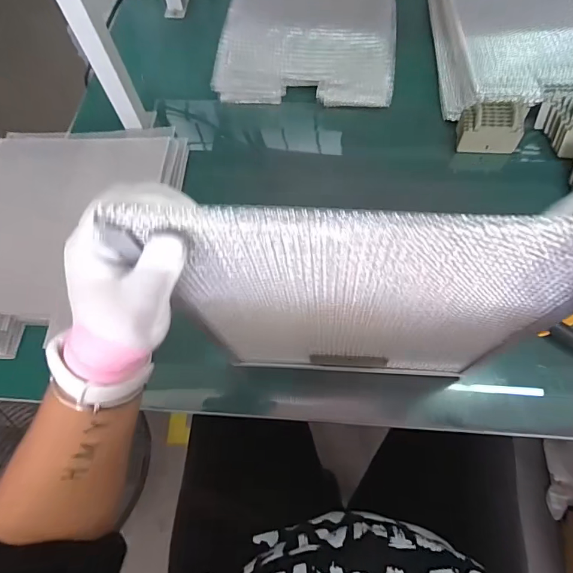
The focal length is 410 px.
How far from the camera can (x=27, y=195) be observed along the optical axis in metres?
0.589

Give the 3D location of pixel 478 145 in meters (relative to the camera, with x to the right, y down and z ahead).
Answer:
(0.291, -0.214, 0.609)

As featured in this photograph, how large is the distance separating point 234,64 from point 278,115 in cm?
10.9

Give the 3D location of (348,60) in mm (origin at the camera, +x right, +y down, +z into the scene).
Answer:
(102, -369, 653)

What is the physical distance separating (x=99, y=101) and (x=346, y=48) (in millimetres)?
428

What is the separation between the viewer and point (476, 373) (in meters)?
0.504

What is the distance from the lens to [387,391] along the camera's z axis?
70.5 centimetres

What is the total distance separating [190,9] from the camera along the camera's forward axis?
0.780 m

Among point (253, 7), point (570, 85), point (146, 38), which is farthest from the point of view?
point (146, 38)

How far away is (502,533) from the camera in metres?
0.577

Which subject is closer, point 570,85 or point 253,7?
point 570,85

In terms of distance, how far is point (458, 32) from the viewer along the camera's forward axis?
0.675m

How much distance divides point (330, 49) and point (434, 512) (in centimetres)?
74.0

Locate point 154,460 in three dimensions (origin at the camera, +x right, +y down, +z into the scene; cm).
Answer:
(-34.4, 45.1, 109.6)

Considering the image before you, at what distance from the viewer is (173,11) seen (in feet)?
2.545

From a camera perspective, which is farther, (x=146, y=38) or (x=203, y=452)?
(x=146, y=38)

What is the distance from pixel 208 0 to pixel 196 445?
0.825 meters

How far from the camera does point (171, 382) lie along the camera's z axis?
68.5cm

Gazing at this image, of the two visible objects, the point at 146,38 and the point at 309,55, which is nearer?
the point at 309,55

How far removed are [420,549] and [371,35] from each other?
2.341ft

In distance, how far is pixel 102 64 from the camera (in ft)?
1.757

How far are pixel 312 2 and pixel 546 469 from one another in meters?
1.212

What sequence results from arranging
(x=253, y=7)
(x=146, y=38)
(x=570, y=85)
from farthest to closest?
(x=146, y=38), (x=253, y=7), (x=570, y=85)
